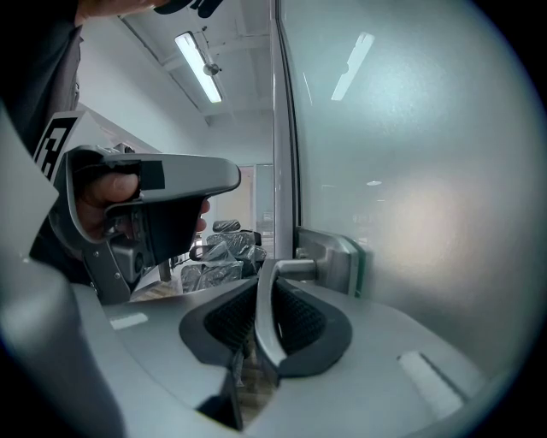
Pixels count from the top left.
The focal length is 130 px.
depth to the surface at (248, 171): 3.1 meters
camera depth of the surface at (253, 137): 3.0 meters
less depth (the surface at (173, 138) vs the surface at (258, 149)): The surface at (173, 138)
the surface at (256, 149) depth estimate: 3.0 meters
